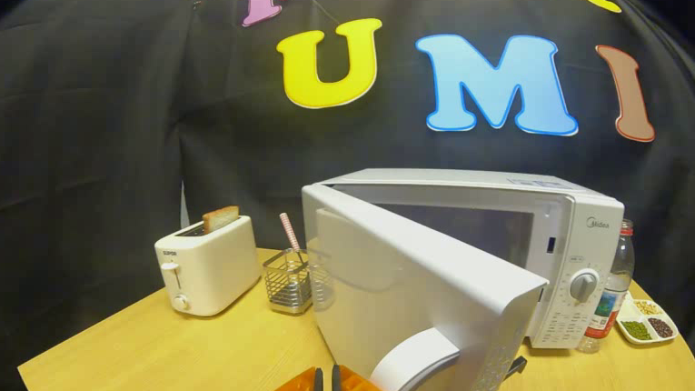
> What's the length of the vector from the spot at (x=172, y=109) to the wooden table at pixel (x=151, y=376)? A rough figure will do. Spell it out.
Ninety-five centimetres
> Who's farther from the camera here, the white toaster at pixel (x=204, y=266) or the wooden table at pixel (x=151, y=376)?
The white toaster
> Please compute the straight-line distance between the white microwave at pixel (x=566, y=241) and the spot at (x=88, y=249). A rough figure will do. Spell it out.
One hundred five centimetres
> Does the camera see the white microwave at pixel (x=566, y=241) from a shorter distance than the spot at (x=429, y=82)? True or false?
True
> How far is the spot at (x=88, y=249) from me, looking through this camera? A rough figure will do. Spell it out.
Sixty centimetres
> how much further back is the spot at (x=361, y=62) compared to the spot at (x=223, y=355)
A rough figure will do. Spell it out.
Thirty-six centimetres
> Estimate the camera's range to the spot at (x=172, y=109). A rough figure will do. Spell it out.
Eighty-eight centimetres
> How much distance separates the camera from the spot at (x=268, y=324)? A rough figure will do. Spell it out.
Forty-four centimetres
